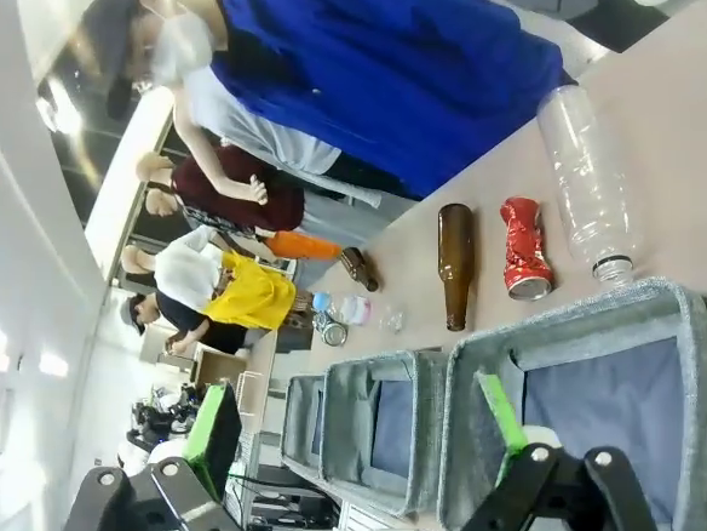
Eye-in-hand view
| the red can seen at (523, 249) distance from viewpoint | 0.5 metres. |
| pixel (648, 249) z distance from camera | 0.4 metres. |
| viewer distance to pixel (268, 527) | 2.1 metres. |
